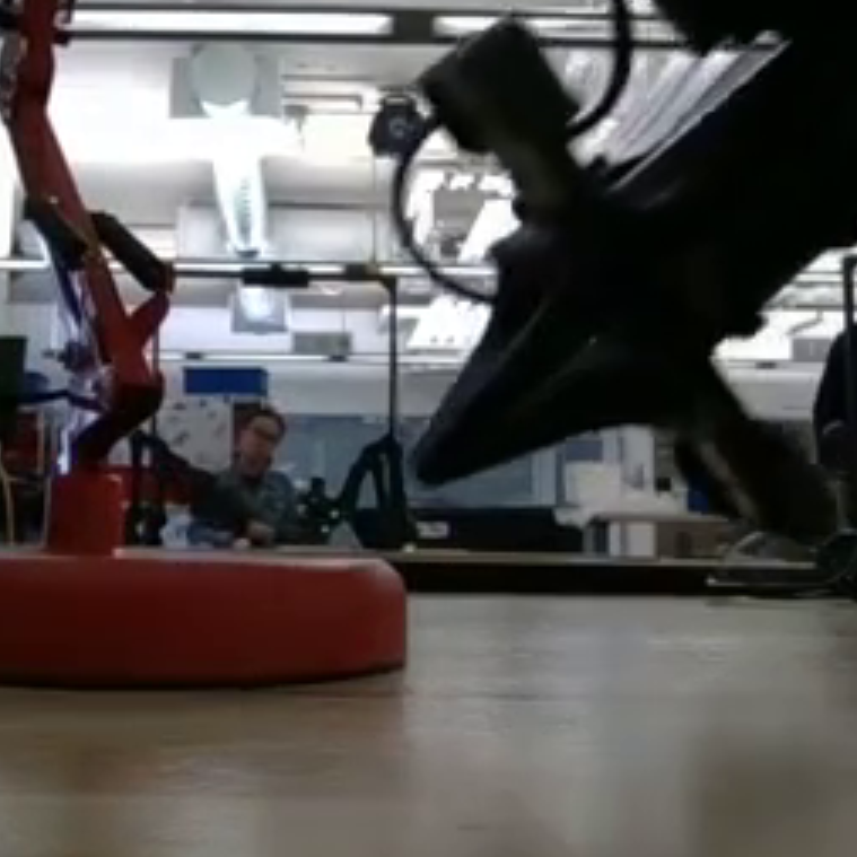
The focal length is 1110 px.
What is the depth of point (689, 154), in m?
0.324
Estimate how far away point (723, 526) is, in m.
0.371
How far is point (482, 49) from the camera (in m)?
0.289
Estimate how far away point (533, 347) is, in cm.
31.2
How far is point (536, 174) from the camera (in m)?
0.324
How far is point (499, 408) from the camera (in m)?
0.318
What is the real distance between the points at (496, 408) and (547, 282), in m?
0.040
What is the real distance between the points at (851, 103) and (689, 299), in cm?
7.0
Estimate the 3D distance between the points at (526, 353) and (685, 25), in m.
0.124
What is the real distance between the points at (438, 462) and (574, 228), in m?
0.077
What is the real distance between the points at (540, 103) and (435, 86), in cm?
3.6
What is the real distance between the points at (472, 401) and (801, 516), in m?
0.104
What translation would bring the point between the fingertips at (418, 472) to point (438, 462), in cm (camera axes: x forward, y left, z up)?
-0.7, -0.5, 0.3
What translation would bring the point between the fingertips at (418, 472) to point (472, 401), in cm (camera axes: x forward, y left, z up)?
-1.3, -1.4, 2.1
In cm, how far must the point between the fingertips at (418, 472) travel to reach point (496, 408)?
3.2
